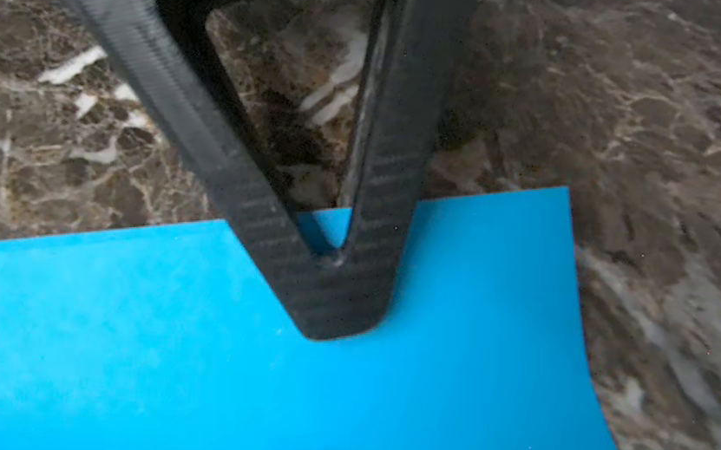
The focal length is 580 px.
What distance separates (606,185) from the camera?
0.139 meters

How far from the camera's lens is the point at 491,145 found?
143mm

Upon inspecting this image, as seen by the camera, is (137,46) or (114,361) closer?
(137,46)

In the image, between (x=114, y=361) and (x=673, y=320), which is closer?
(x=114, y=361)

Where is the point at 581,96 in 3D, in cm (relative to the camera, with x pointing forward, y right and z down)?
(15.0, 5.3, -3.0)

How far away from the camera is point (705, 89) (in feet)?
0.500

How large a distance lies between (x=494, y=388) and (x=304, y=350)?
0.034 metres

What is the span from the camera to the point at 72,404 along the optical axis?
0.328 ft

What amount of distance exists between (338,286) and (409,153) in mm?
24

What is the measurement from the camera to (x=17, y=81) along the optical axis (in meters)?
0.148

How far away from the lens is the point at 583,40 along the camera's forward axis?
6.25 inches

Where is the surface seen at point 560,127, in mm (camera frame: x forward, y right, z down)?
(146, 47, -22)

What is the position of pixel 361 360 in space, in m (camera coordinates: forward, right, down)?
(0.106, 0.000, 0.022)

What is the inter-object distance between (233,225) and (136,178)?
54mm

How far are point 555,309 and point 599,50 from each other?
77 millimetres

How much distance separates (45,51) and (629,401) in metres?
0.162

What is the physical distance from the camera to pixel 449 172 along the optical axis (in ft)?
0.456

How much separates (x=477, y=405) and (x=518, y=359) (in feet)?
0.036

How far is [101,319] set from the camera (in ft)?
0.338

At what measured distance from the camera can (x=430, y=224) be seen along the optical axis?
0.114 metres

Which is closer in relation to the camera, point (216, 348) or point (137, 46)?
point (137, 46)

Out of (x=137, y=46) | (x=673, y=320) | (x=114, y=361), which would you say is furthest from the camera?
(x=673, y=320)

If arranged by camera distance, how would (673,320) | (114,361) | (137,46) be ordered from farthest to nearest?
(673,320), (114,361), (137,46)
